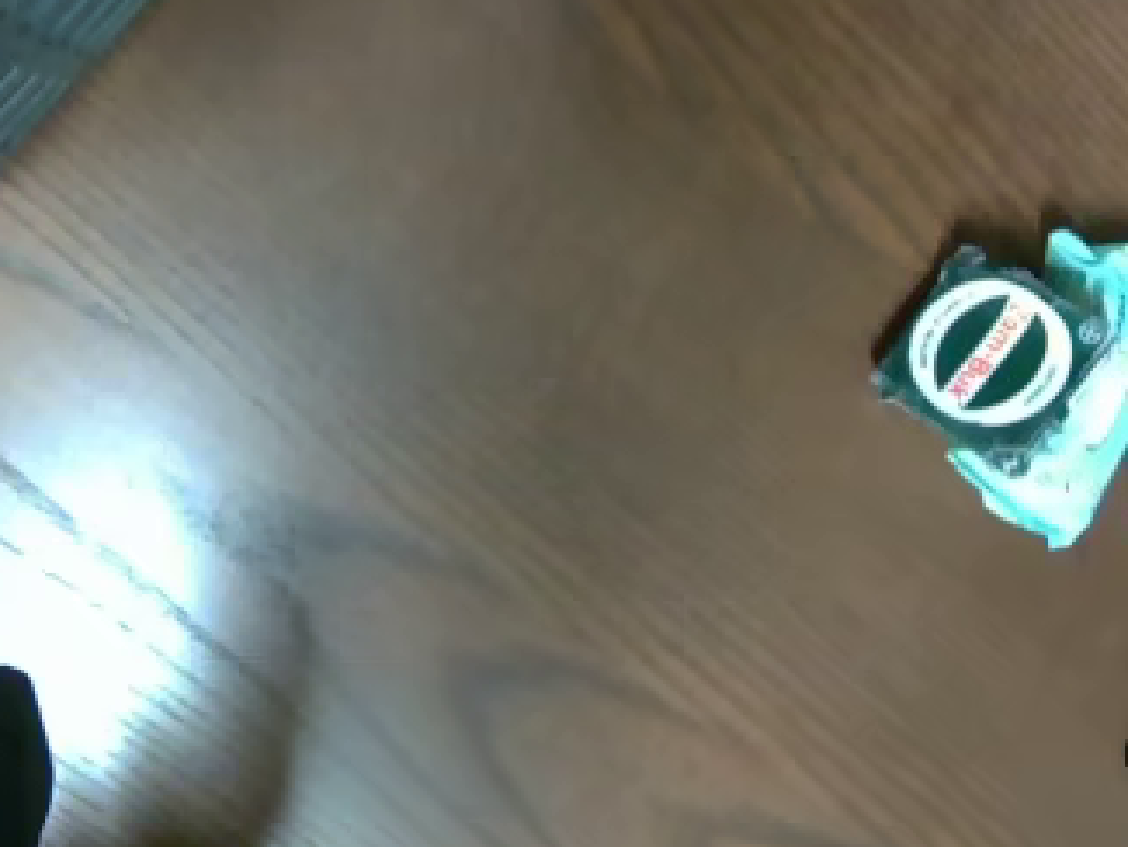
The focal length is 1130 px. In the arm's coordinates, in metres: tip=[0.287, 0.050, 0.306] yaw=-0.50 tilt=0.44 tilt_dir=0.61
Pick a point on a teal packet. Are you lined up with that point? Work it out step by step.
Teal packet: pixel (1025, 359)
Going straight down, the gripper lands at: (394, 375)
Error right in the picture ≈ 0.226 m
Error up in the picture ≈ 0.008 m
Picture right, in the arm's axes = (cos(yaw), sin(yaw)) = (cos(-0.50), sin(-0.50)) = (0.878, -0.479)
Picture up, in the arm's axes = (-sin(yaw), cos(yaw)) = (0.479, 0.878)
Move = error right × picture right + error up × picture up = 0.226 × (0.878, -0.479) + 0.008 × (0.479, 0.878) = (0.202, -0.101) m
Goal = tip + move = (0.287, 0.050) + (0.202, -0.101) = (0.489, -0.051) m
Length of the move = √(0.202² + (-0.101)²) = 0.226 m
Lined up (within 0.02 m)? 0.226 ≥ 0.02, so no
